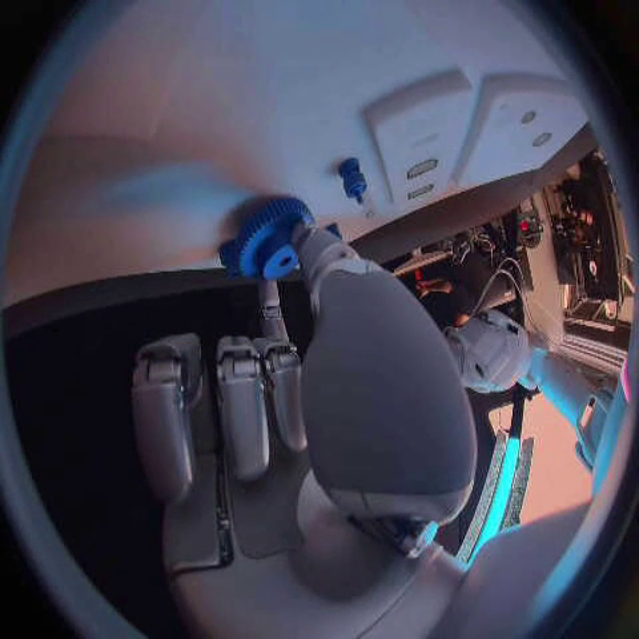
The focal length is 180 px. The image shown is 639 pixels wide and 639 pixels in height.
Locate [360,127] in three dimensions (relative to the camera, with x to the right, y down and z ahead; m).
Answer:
(0.022, -0.073, 0.065)

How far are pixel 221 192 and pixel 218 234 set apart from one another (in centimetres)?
4.1

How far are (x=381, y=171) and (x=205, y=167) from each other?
10.6 cm

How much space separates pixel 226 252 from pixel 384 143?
12.3 cm

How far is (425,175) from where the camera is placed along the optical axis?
0.335 feet

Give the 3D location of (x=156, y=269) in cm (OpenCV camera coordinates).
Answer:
(-12.7, -3.2, 10.9)

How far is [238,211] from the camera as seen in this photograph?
0.324ft

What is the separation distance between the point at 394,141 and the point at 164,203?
0.382 feet

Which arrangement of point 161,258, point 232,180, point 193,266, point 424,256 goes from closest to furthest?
1. point 232,180
2. point 161,258
3. point 193,266
4. point 424,256

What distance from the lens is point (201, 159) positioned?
5.4 centimetres

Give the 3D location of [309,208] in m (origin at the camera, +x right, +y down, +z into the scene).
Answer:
(-0.004, -0.068, 0.126)

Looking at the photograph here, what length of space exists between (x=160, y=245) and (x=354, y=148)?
12.7 cm

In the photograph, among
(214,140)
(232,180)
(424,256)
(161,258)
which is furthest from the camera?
(424,256)

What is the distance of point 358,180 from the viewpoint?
0.295 feet

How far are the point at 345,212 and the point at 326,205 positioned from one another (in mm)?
29

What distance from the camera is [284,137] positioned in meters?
0.06

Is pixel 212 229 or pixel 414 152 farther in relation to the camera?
pixel 212 229

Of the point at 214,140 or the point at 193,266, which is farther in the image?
the point at 193,266

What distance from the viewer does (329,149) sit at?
0.251 feet

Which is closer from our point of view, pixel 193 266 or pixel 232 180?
pixel 232 180

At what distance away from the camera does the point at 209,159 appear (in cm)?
5.6

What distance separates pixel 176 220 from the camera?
0.08m

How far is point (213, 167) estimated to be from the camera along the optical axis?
0.199 ft
